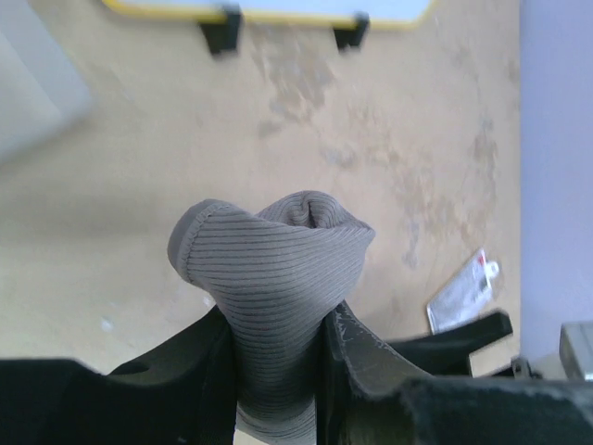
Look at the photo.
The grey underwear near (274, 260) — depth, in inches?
I'd say 3.9 inches.
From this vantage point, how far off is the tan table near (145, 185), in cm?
It's 27.5 centimeters away.
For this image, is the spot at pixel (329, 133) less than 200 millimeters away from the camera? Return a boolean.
False
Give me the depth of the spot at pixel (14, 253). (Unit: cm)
Maybe 22.8 centimeters.
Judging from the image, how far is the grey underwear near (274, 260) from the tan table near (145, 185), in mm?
Around 204 millimeters, point to point.
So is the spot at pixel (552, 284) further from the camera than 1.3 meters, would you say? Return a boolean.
False
